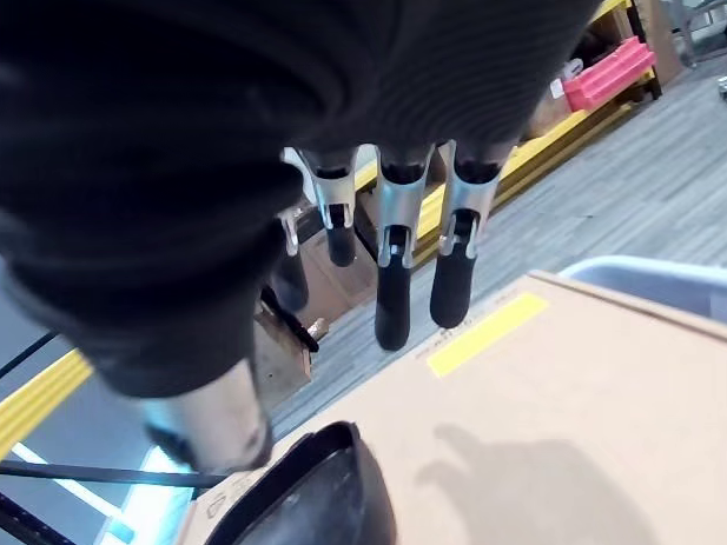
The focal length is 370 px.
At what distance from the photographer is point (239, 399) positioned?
85 mm

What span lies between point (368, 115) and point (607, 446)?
211 mm

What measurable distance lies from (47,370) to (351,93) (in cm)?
61.9

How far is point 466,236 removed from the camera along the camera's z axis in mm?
138

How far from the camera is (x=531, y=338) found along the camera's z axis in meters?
0.29

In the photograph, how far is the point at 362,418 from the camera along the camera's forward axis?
32.2 centimetres

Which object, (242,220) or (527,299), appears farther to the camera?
(527,299)

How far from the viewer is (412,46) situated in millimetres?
69

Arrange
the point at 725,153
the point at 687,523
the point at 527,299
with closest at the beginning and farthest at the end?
the point at 687,523
the point at 527,299
the point at 725,153

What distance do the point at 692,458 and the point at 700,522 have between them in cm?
3.0

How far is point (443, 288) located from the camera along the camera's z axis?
0.15 m

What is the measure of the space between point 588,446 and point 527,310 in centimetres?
13.5

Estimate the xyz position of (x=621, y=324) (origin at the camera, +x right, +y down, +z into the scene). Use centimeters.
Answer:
(17.5, 3.5, 25.8)

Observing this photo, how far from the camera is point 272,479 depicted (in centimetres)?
29.1

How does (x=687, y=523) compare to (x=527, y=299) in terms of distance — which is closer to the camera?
(x=687, y=523)

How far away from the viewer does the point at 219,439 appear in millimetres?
86

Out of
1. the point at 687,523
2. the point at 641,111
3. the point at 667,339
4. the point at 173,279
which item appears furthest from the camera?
the point at 641,111

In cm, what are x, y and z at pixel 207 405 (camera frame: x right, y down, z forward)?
(-3.4, 2.9, 7.8)

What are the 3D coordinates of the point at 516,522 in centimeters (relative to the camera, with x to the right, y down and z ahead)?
(7.8, 12.8, 18.9)

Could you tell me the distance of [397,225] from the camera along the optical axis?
144 mm

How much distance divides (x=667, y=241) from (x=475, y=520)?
41.98 inches

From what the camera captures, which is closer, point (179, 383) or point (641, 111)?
point (179, 383)

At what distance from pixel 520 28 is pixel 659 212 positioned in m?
1.29
